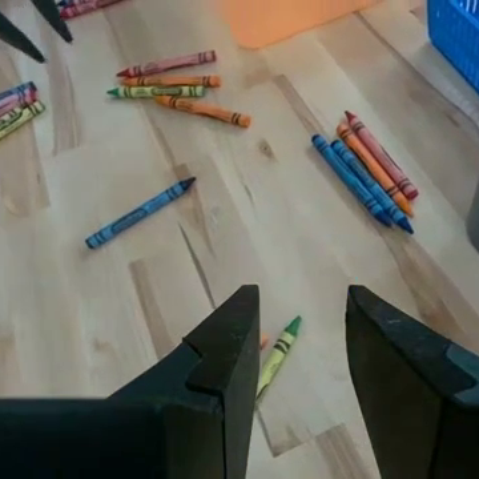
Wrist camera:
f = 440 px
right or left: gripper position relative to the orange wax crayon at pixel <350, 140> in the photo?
left
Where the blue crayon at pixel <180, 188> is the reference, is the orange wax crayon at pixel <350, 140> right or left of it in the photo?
right
